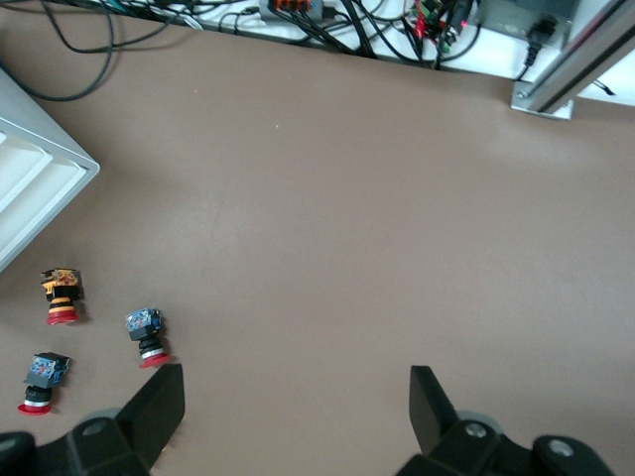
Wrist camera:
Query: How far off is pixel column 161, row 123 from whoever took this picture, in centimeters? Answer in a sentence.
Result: Measured from the camera, pixel column 161, row 123 is 57.5 cm away.
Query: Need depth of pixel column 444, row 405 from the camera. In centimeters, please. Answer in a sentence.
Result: In this image, the depth of pixel column 444, row 405 is roughly 11.9 cm.
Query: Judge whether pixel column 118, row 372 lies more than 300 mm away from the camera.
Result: yes
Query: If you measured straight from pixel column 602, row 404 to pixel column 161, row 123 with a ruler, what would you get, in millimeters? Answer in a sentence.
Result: The vector from pixel column 602, row 404 to pixel column 161, row 123 has a length of 721 mm.
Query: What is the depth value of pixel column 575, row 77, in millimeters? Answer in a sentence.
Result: Along the camera's viewing axis, pixel column 575, row 77 is 426 mm out.
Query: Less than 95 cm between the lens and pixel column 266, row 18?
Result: yes
